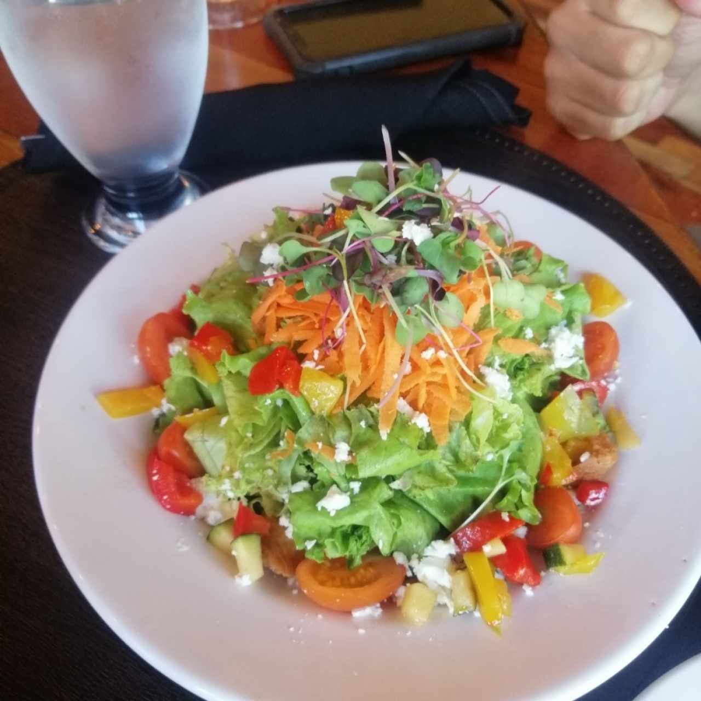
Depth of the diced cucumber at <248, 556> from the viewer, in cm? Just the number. 38.6
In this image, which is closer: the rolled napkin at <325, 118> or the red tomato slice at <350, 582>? red tomato slice
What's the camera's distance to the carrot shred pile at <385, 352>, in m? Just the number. 0.393
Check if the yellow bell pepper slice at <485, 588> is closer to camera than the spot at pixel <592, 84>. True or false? True.
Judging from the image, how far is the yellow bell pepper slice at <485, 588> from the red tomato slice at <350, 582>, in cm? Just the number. 4.9
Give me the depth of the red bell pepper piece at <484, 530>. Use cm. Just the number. 40.2
